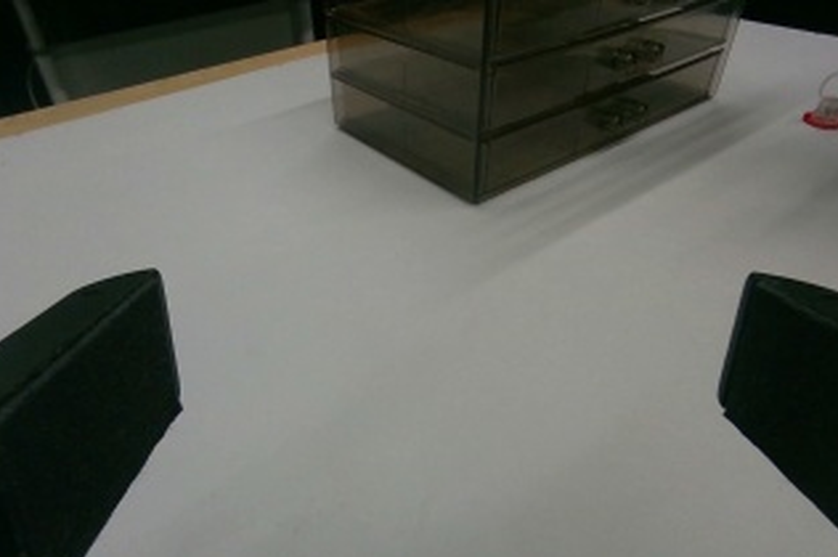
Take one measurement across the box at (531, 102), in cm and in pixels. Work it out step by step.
Actual size: about 25.2 cm
Edges: (332, 102), (698, 102)
Size in pixels = 698 - 332 = 366 px
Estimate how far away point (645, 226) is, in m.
0.289
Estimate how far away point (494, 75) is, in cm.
26.7
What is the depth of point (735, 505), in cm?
17.1
